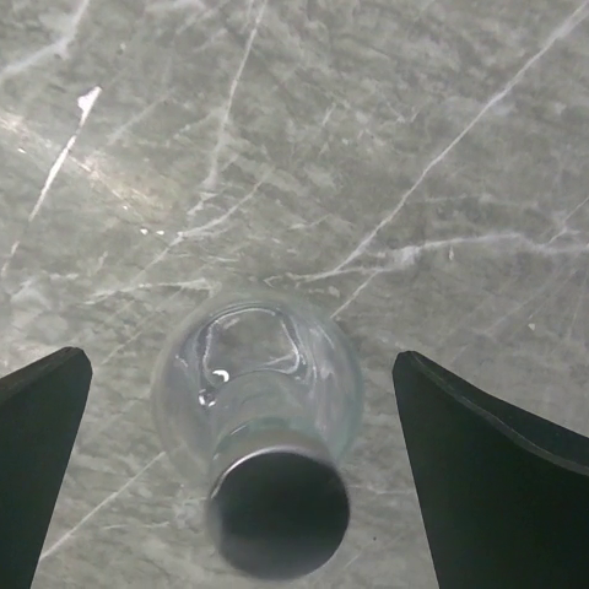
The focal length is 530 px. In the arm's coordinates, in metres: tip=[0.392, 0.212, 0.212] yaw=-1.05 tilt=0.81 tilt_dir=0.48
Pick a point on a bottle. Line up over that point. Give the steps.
Bottle: pixel (279, 484)
Where the gripper would land: (239, 299)
Error right in the image ≈ 0.010 m
Error up in the image ≈ -0.022 m
Image right, in the arm's axes = (cos(yaw), sin(yaw)) = (cos(-1.05), sin(-1.05)) = (0.498, -0.867)
Image up, in the arm's axes = (-sin(yaw), cos(yaw)) = (0.867, 0.498)
Move = error right × image right + error up × image up = 0.010 × (0.498, -0.867) + (-0.022) × (0.867, 0.498) = (-0.014, -0.020) m
Goal = tip + move = (0.392, 0.212) + (-0.014, -0.020) = (0.378, 0.192) m
Distance to move = √((-0.014)² + (-0.020)²) = 0.024 m
Lined up already (within 0.02 m)? 0.024 ≥ 0.02, so no
